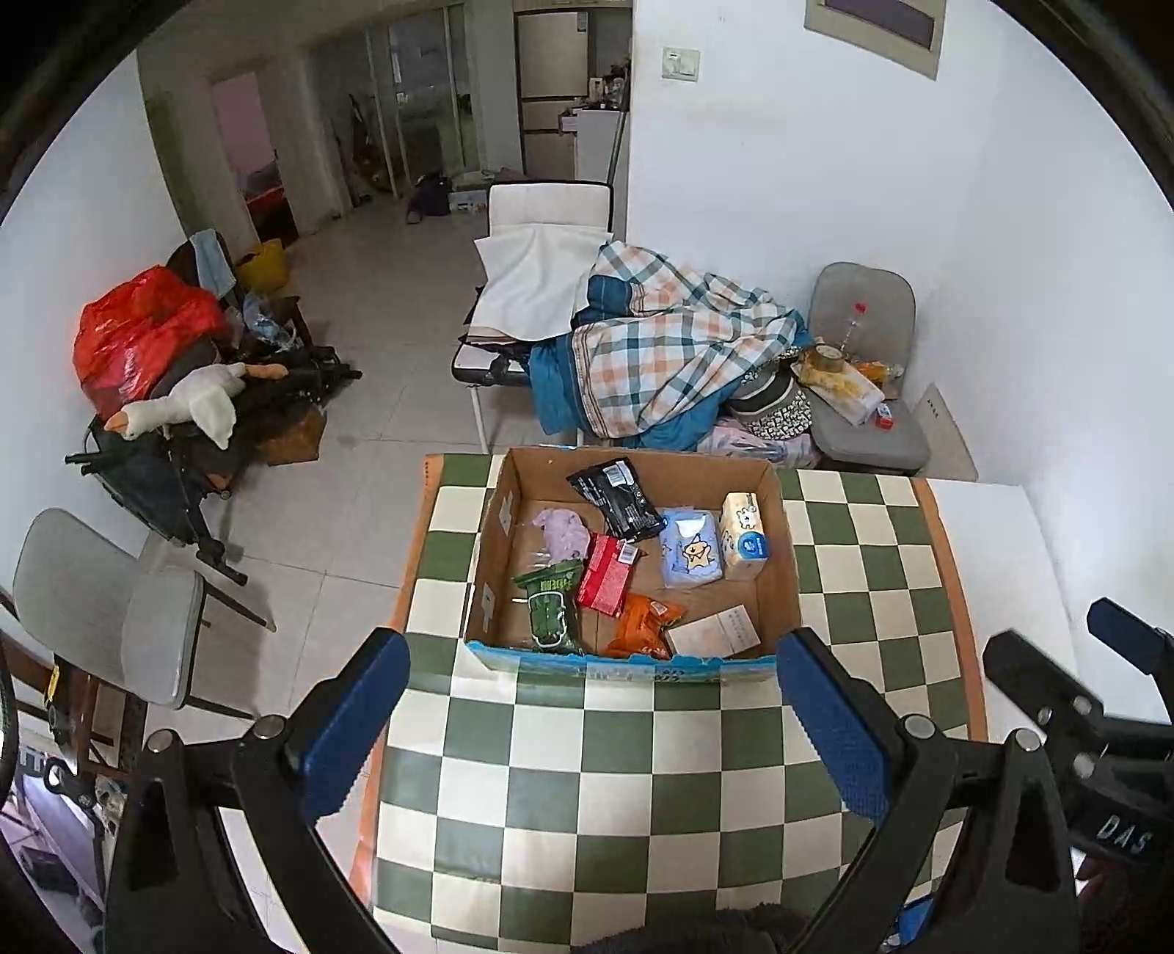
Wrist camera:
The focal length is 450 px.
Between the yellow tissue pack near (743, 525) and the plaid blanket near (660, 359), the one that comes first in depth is the yellow tissue pack.
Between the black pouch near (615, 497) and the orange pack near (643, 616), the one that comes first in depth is the orange pack.
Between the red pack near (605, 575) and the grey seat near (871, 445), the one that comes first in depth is the red pack.
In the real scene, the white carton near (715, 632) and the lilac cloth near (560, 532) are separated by 21.4 centimetres, point to point.
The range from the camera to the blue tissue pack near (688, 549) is 53.5 centimetres.
